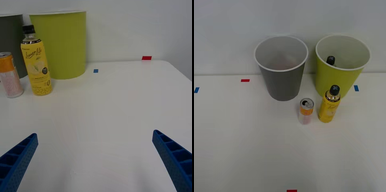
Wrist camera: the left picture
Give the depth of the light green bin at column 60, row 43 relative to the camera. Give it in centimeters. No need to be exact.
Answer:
51 cm or so.
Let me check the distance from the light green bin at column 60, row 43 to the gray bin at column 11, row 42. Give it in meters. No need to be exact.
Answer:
It comes to 0.18 m.
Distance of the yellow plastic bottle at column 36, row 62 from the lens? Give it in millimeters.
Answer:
The yellow plastic bottle at column 36, row 62 sits about 440 mm away.
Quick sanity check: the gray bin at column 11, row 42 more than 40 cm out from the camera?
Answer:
Yes
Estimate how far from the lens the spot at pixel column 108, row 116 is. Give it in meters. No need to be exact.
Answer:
Close to 0.40 m.
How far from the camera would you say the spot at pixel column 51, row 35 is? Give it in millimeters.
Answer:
The spot at pixel column 51, row 35 sits about 494 mm away.
